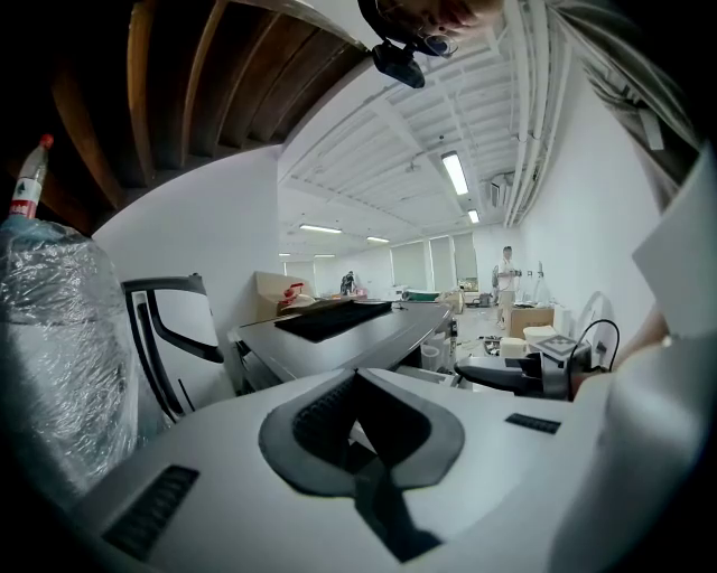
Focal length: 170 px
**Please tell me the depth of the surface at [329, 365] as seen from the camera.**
0.23 m

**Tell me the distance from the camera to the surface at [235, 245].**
1.23 m

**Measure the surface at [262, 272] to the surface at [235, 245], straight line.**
0.33 m

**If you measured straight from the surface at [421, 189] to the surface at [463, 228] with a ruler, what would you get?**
2.35 m

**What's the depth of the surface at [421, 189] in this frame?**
2.85 m

